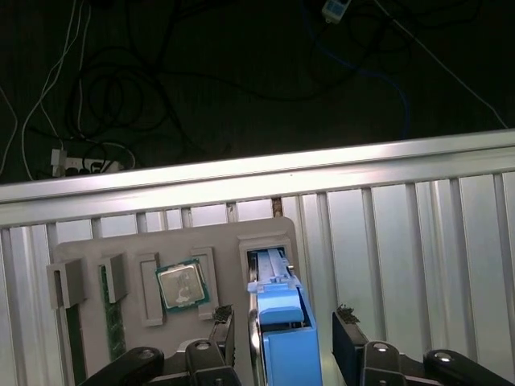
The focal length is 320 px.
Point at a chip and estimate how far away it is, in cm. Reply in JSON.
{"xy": [181, 285], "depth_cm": 25.6}
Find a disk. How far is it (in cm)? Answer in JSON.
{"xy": [282, 354], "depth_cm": 12.0}
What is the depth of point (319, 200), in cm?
27.8
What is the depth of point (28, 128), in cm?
109.1
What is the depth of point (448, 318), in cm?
27.9
